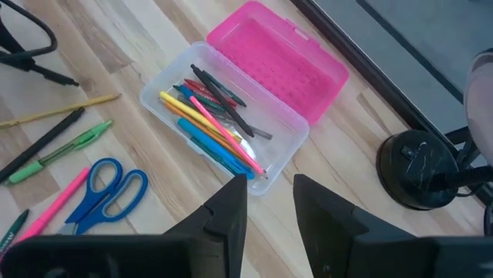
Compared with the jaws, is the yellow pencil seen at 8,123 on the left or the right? Left
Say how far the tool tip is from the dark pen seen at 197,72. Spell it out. Thirty centimetres
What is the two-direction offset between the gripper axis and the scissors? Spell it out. Left by twenty centimetres, down by fourteen centimetres
